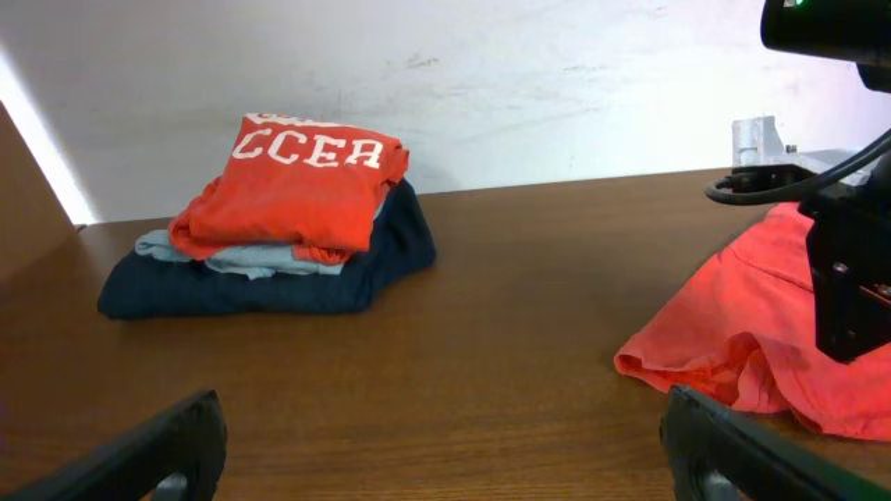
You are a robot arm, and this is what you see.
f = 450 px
So is the orange-red T-shirt @ (311, 174) left of the fingers, or right of them? Answer in a sentence. -> The side of the gripper that the orange-red T-shirt @ (311, 174) is on is the left.
Is the separation between the navy garment @ (153, 287) and the tool tip below 800 millimetres? -> Yes.
how much further forward from the fingertips to the orange-red T-shirt @ (311, 174)
Roughly is fine. Answer in a sentence. -> The axial distance from the jaws to the orange-red T-shirt @ (311, 174) is 339 millimetres.
